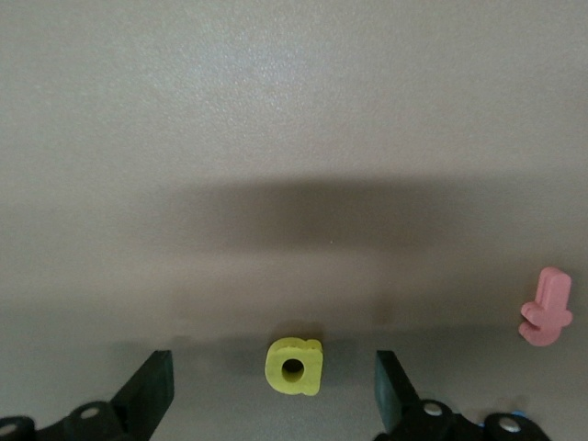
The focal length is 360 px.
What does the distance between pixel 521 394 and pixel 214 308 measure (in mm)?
149

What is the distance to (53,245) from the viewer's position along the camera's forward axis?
154mm

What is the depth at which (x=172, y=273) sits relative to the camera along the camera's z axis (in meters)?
0.156

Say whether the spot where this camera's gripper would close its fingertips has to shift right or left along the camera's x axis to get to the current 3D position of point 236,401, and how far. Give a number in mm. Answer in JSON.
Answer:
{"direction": "left", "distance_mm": 19}

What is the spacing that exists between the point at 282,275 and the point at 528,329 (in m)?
0.111

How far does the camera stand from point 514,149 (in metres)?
0.142

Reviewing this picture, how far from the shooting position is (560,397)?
0.544 feet

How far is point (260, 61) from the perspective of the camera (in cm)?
13.7

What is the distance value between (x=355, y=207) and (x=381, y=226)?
14mm

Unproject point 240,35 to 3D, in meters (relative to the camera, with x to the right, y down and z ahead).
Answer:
(-0.022, -0.072, 0.135)

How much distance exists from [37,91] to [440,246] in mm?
176

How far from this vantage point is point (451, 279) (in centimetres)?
15.4

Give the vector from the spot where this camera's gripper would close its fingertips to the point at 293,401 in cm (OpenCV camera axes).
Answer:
(0.9, 2.2, 0.5)

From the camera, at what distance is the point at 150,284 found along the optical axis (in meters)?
0.157

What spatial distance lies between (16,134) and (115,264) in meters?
0.065

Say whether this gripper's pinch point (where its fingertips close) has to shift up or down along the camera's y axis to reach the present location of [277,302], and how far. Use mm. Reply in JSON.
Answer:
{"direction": "up", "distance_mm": 28}

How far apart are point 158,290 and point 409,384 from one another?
109 millimetres

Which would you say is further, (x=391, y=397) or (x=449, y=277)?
(x=449, y=277)

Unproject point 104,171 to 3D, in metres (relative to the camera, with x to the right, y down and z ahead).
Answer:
(-0.080, -0.022, 0.147)

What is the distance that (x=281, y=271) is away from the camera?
0.508ft

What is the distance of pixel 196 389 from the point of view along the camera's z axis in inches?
6.63

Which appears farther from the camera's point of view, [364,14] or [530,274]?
[530,274]

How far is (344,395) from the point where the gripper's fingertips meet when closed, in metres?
0.038

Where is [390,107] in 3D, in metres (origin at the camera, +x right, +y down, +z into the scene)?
(0.037, -0.046, 0.139)
